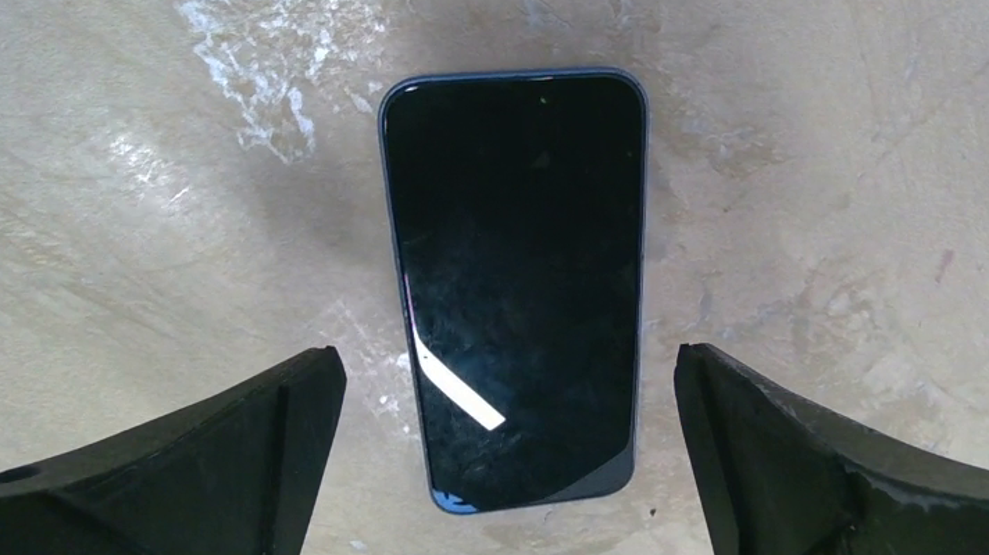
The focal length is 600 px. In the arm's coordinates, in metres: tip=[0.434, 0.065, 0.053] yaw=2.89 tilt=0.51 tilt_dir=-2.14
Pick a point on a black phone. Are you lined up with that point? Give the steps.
Black phone: pixel (514, 147)
Spot straight below the gripper: (497, 305)
Gap right in the picture ~ 0.005 m
Gap up in the picture ~ 0.047 m
Picture right, in the arm's axes = (cos(yaw), sin(yaw)) = (cos(2.89), sin(2.89)) = (-0.969, 0.249)
Picture up, in the arm's axes = (-sin(yaw), cos(yaw)) = (-0.249, -0.969)
Move = gap right * picture right + gap up * picture up = 0.005 * (-0.969, 0.249) + 0.047 * (-0.249, -0.969) = (-0.017, -0.044) m
New position = tip + move = (0.434, 0.065) + (-0.017, -0.044) = (0.417, 0.021) m
Length of the move = sqrt((-0.017)**2 + (-0.044)**2) = 0.047 m
Lined up (within 0.02 m)? 0.047 >= 0.02, so no
